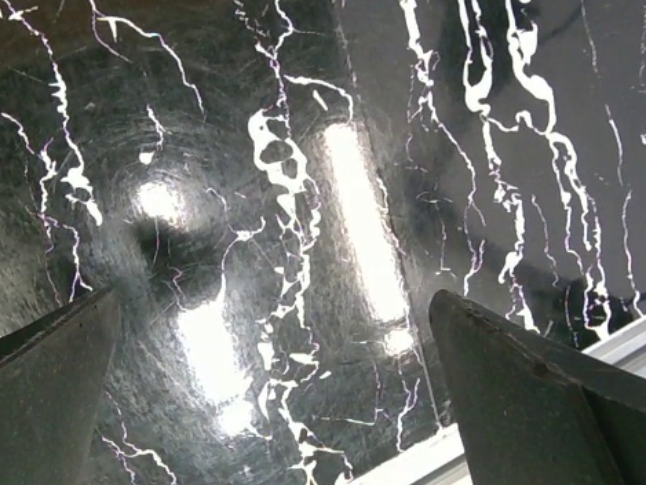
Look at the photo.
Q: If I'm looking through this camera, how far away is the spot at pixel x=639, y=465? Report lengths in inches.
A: Approximately 2.7 in.
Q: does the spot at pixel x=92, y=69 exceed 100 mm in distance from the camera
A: yes
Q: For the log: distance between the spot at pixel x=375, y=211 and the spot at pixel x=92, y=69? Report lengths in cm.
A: About 15.3 cm apart.
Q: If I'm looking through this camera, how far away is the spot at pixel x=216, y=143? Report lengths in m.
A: 0.248 m, roughly.
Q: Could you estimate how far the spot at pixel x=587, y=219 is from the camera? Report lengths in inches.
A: The spot at pixel x=587, y=219 sits about 14.0 in away.
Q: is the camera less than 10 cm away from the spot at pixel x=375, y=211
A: no
